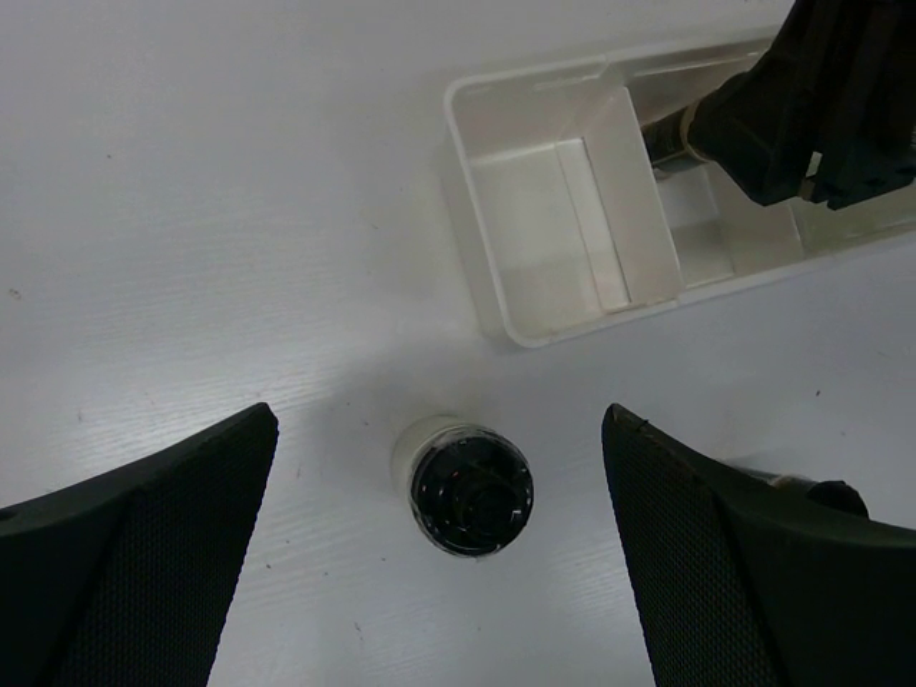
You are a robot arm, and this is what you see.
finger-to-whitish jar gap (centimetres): 10.4
